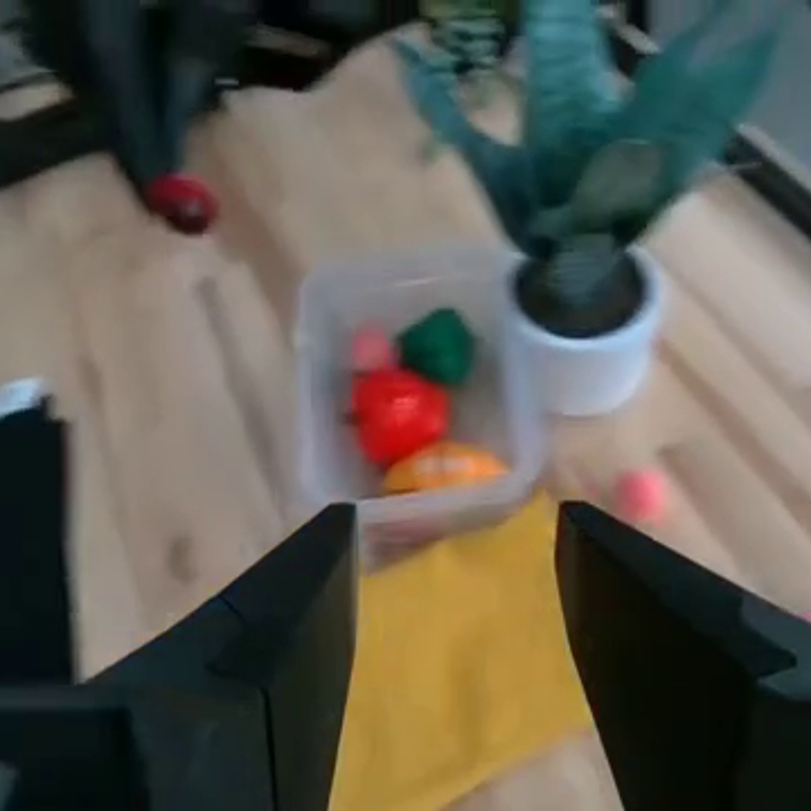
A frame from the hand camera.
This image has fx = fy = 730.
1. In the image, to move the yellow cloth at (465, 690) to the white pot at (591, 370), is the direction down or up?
up
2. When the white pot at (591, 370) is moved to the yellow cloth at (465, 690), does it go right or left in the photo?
left
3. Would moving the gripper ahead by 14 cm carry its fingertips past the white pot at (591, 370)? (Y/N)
N
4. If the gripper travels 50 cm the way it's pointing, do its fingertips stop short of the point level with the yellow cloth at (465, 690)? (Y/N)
N
